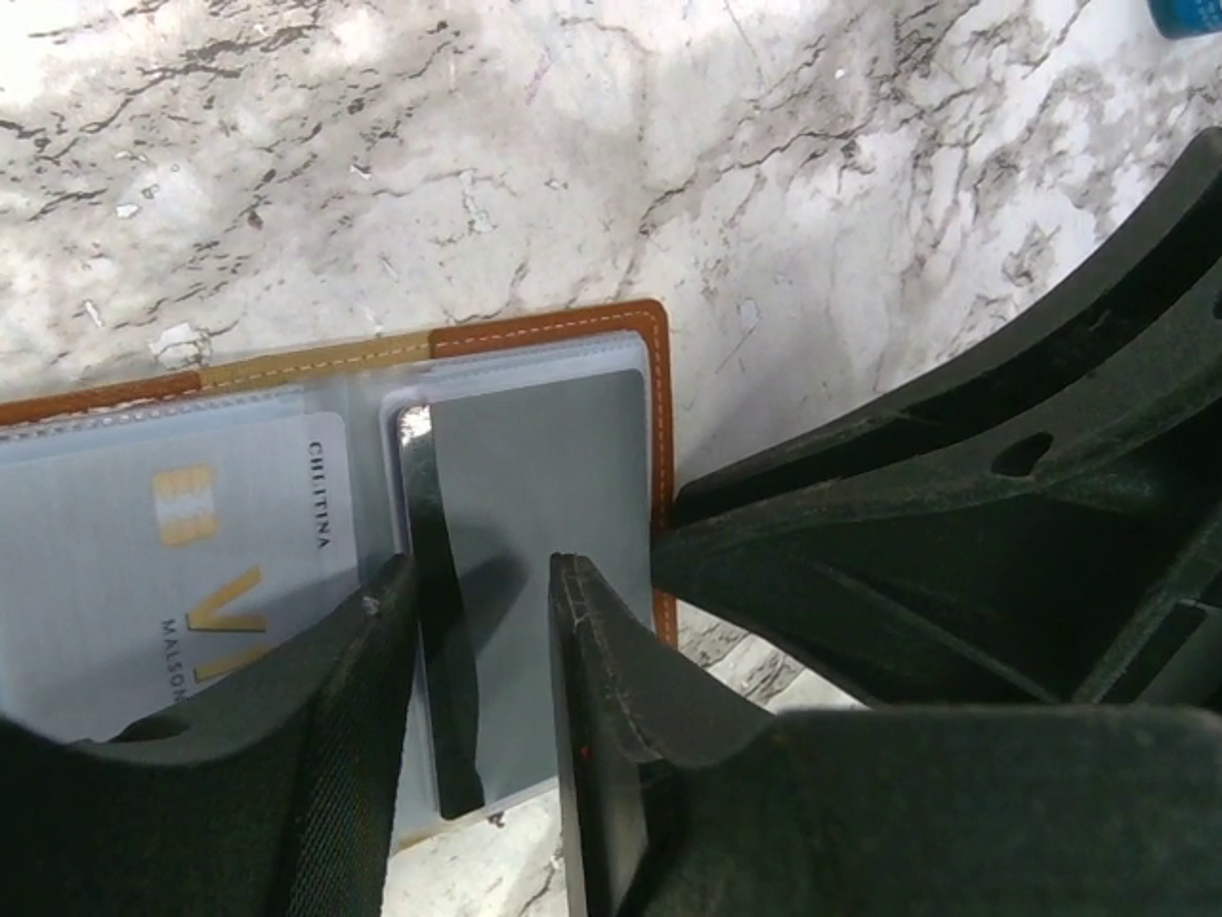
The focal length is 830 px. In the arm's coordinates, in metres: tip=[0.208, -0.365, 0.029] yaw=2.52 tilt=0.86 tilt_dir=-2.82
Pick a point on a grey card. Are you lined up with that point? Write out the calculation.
Grey card: at (548, 476)
Going straight down, the gripper lands at: (459, 559)
Offset right in the picture ≈ 0.021 m
Offset up in the picture ≈ 0.014 m
Picture right, in the arm's axes = (cos(yaw), sin(yaw)) = (cos(2.52), sin(2.52)) = (-0.813, 0.582)
Picture up, in the arm's axes = (-sin(yaw), cos(yaw)) = (-0.582, -0.813)
Move = offset right × picture right + offset up × picture up = 0.021 × (-0.813, 0.582) + 0.014 × (-0.582, -0.813) = (-0.025, 0.001) m
Target = tip + move = (0.208, -0.365) + (-0.025, 0.001) = (0.183, -0.364) m
Distance to move = √((-0.025)² + 0.001²) = 0.025 m
Lined up (within 0.02 m)? 0.025 ≥ 0.02, so no
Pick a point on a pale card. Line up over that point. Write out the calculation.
Pale card: at (147, 572)
Going straight down, the gripper lands at: (459, 559)
Offset right in the picture ≈ -0.053 m
Offset up in the picture ≈ 0.007 m
Picture right, in the arm's axes = (cos(yaw), sin(yaw)) = (cos(2.52), sin(2.52)) = (-0.813, 0.582)
Picture up, in the arm's axes = (-sin(yaw), cos(yaw)) = (-0.582, -0.813)
Move = offset right × picture right + offset up × picture up = -0.053 × (-0.813, 0.582) + 0.007 × (-0.582, -0.813) = (0.039, -0.037) m
Target = tip + move = (0.208, -0.365) + (0.039, -0.037) = (0.247, -0.402) m
Distance to move = √(0.039² + (-0.037)²) = 0.054 m
Lined up already (within 0.02 m)? 0.054 ≥ 0.02, so no
